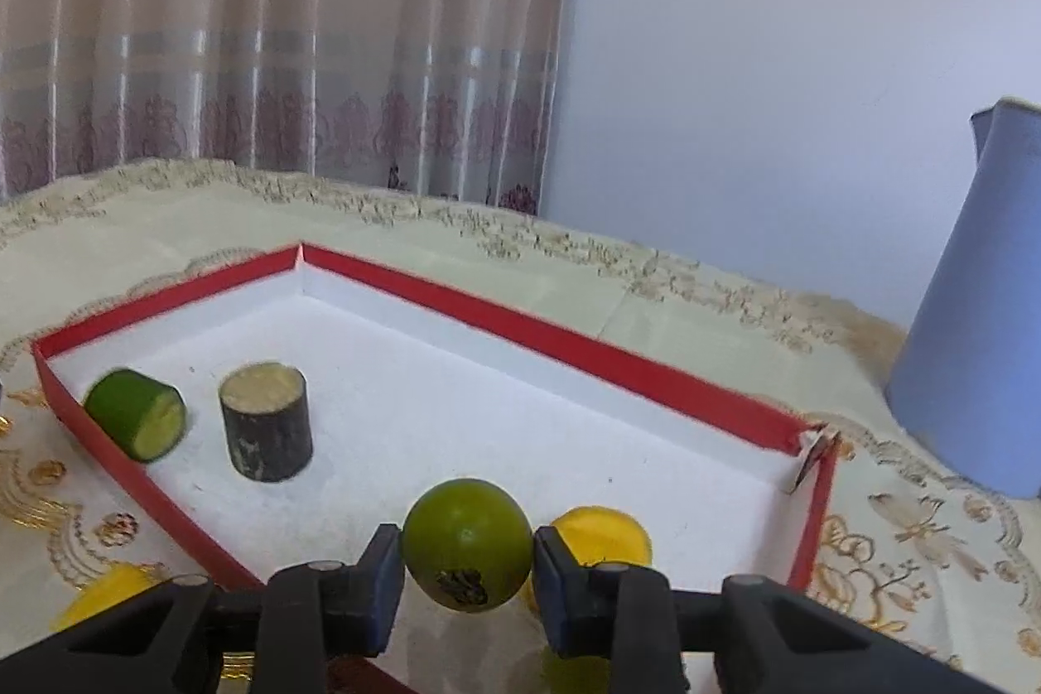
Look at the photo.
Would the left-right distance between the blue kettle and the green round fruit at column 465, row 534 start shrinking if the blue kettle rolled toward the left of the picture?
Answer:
Yes.
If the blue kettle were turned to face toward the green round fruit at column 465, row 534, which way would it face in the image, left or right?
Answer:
Left.
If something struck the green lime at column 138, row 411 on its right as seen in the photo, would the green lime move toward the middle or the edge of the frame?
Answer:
The edge.
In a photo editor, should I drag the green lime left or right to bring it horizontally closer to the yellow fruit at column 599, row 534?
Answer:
Right.
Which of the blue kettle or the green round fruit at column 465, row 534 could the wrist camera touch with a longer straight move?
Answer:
The blue kettle.
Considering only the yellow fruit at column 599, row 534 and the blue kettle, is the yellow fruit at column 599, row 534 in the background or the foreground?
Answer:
The foreground.
